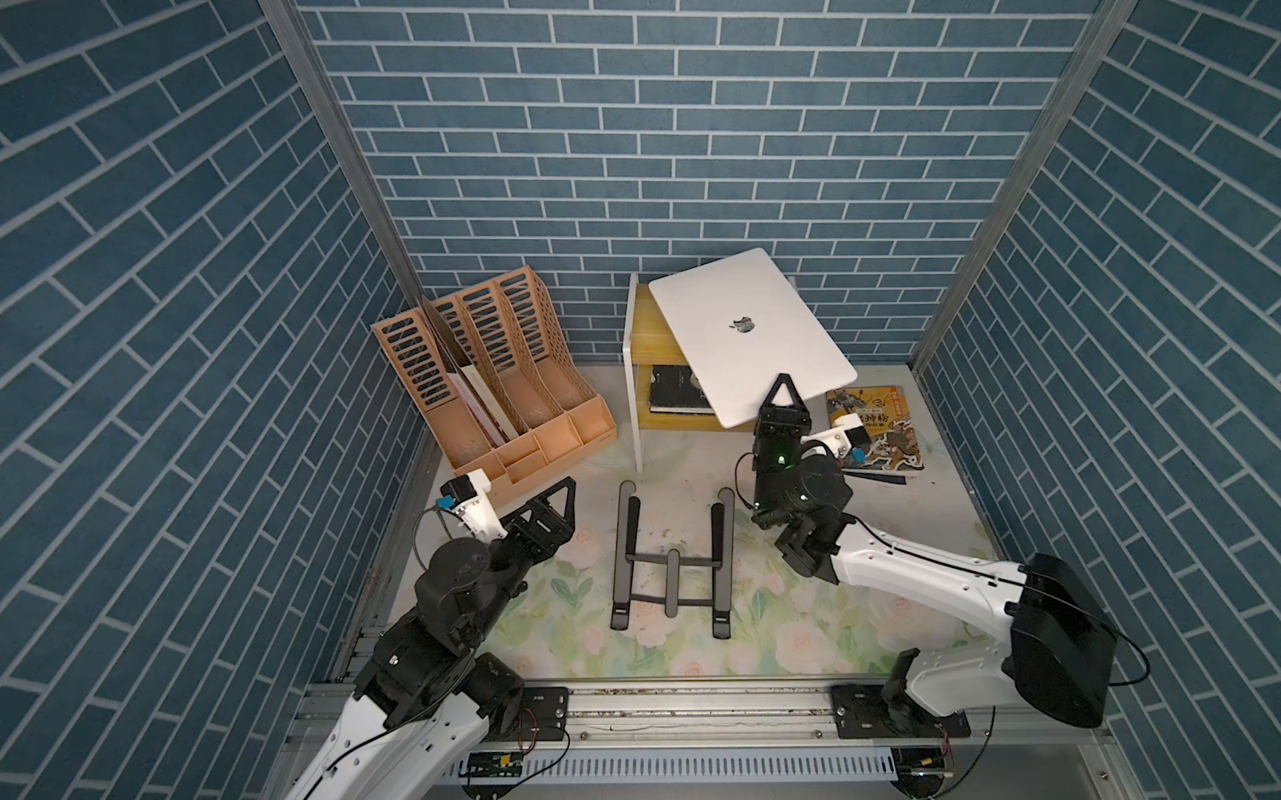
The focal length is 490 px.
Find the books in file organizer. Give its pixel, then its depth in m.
(496, 431), 0.938 m
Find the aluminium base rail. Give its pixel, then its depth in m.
(749, 723), 0.746 m
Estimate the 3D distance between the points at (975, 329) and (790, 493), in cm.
78.1
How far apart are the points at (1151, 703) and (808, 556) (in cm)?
55.7
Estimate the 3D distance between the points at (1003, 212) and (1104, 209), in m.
0.215
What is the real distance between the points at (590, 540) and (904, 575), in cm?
58.7
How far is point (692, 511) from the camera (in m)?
0.984
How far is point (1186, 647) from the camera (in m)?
0.627
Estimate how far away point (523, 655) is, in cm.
81.0
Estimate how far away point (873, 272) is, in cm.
107.1
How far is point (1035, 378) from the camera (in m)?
0.878
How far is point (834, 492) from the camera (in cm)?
53.6
